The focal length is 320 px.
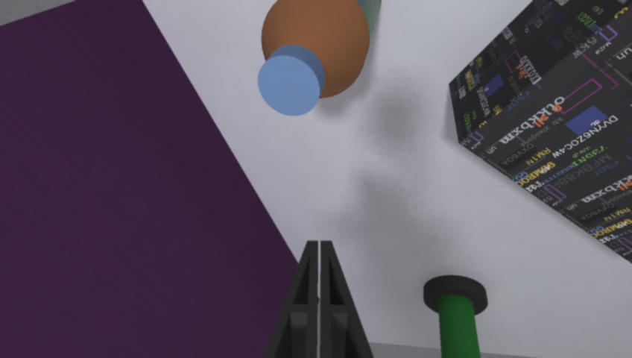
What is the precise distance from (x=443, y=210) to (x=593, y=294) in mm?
248

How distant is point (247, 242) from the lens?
1.847 feet

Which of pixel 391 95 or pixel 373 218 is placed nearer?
pixel 391 95

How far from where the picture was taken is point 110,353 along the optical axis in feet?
1.073

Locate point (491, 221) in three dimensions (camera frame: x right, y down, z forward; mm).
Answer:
(211, 52, 388)

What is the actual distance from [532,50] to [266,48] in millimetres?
167

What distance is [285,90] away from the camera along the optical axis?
151 millimetres

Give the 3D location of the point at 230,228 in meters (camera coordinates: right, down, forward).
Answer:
(-0.139, 0.081, 0.523)

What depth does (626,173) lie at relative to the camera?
0.209m

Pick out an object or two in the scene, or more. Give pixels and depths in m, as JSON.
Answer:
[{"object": "bottle", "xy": [313, 51], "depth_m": 0.154}]

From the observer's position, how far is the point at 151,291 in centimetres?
37.8

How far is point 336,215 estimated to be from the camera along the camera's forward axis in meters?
0.444

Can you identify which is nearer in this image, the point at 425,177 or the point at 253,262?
the point at 425,177

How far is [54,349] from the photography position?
28.3cm

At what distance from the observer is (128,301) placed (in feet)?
1.149

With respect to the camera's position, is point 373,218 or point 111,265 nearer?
point 111,265

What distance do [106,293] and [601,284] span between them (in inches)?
23.25

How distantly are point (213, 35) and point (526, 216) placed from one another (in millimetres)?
391
